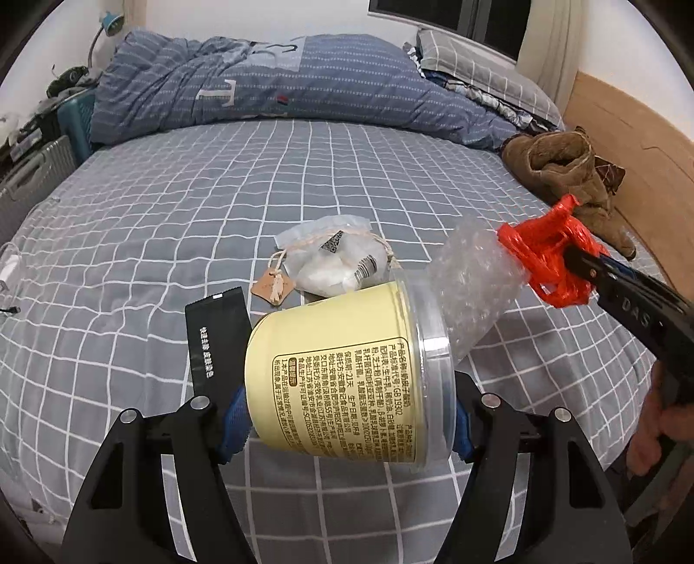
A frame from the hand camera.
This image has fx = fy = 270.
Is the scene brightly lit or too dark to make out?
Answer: Brightly lit.
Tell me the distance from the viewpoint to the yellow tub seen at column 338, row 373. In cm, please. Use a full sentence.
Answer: Relative to the camera, the yellow tub seen at column 338, row 373 sits at a depth of 8 cm.
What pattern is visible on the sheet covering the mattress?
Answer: The sheet bears a grid of white lines on a grey background.
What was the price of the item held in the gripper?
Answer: The photo cannot show its price.
